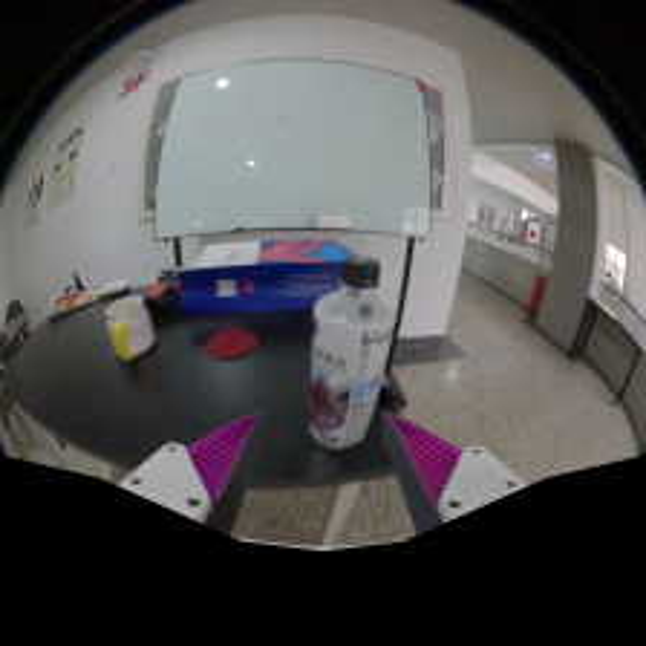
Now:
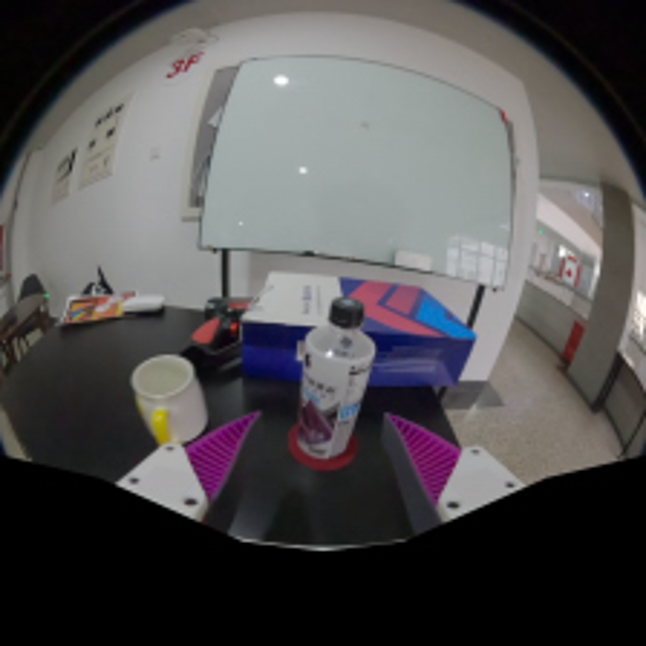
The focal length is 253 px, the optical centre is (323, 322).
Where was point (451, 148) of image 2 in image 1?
[363, 121]
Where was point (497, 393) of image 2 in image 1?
[458, 347]
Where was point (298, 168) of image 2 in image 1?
[228, 161]
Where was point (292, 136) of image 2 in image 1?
[222, 136]
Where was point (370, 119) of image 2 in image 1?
[287, 110]
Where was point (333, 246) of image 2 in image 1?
[262, 221]
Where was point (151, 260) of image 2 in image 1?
[116, 264]
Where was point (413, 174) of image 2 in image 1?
[327, 149]
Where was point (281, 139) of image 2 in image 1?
[213, 140]
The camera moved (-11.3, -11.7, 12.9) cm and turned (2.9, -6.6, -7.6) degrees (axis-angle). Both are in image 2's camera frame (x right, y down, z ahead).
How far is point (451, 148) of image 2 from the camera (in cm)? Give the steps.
Same point in image 1: (363, 121)
Lens distortion: too large to triangulate
Depth by eye ≈ 68.9 cm
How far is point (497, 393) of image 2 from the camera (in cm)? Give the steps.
Same point in image 1: (458, 347)
Lens distortion: too large to triangulate
Depth by eye ≈ 168.6 cm
